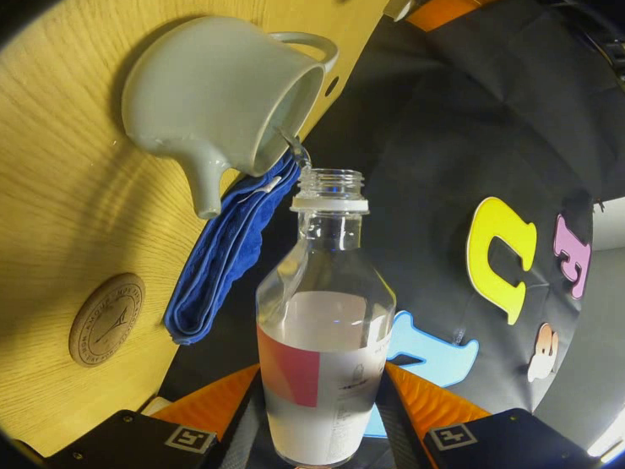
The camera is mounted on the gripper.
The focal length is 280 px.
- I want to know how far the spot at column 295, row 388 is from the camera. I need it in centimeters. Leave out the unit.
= 10
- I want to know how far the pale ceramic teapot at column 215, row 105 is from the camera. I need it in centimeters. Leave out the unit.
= 6
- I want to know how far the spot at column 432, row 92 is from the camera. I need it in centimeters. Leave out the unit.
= 48
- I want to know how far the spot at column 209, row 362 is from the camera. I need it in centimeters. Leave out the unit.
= 44
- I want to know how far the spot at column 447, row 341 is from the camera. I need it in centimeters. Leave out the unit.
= 52
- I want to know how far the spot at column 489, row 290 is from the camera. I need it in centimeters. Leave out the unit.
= 57
